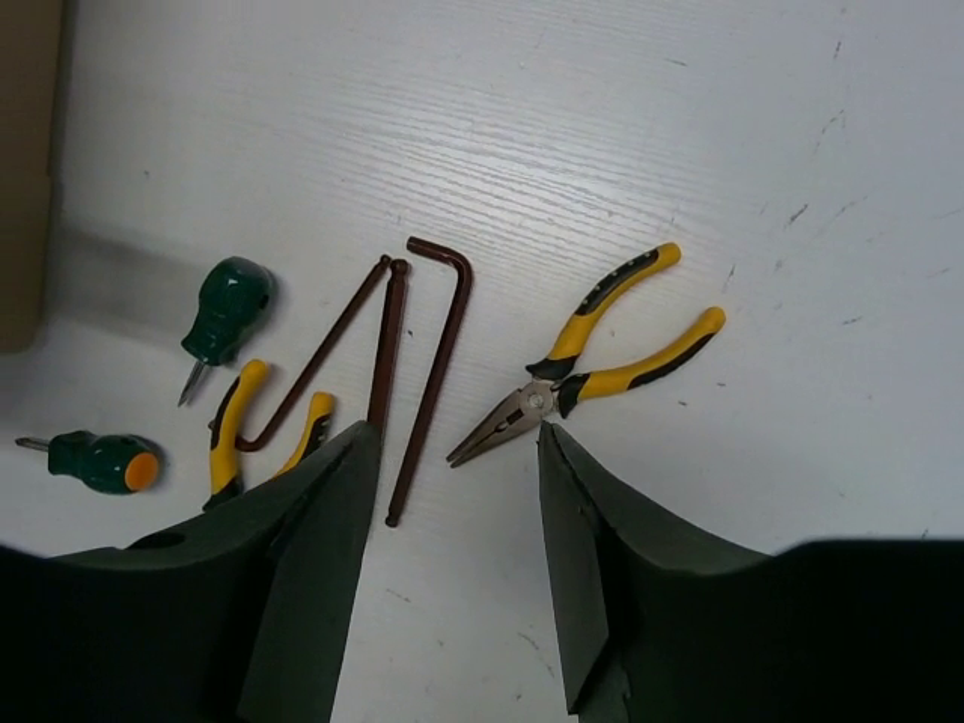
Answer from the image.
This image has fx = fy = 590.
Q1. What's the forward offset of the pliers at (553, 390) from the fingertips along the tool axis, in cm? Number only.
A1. 10.7

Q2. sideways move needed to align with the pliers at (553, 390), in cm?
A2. right 4.3

